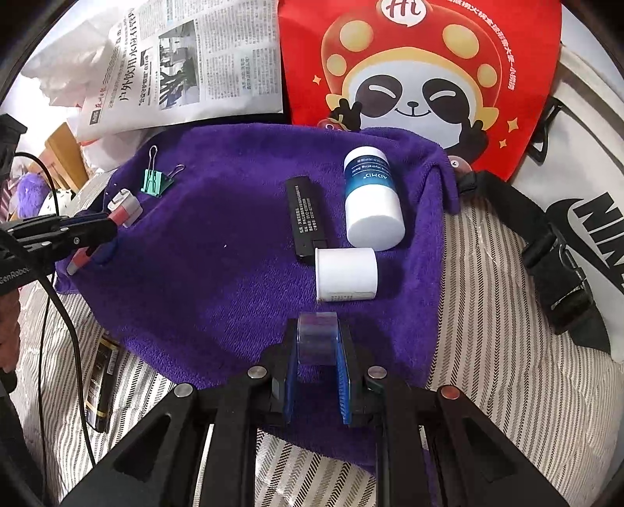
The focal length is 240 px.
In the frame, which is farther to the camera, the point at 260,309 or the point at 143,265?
the point at 143,265

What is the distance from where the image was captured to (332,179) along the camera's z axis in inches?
7.40

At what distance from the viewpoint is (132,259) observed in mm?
162

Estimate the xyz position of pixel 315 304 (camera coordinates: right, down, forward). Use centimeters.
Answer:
(-0.1, 2.2, 13.6)

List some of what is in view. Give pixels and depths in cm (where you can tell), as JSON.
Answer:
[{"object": "clear cap", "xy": [317, 337]}, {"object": "roll", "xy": [346, 275], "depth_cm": 11.7}]

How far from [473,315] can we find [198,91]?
1.041ft

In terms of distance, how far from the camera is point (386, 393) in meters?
0.07

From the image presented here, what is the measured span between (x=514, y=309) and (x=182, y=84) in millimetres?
370

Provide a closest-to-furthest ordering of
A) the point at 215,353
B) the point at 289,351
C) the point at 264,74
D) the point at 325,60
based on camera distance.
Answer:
the point at 289,351
the point at 215,353
the point at 325,60
the point at 264,74

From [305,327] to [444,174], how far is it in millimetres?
142

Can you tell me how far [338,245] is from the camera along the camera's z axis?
0.15 metres

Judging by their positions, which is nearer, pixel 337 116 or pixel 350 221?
pixel 350 221

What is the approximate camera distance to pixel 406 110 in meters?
0.15

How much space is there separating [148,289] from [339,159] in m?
0.18

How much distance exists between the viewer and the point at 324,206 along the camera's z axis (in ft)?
0.56

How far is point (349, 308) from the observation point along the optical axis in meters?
0.13

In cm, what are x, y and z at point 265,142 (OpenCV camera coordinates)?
(-4.9, -11.6, 20.1)

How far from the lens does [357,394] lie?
69 millimetres
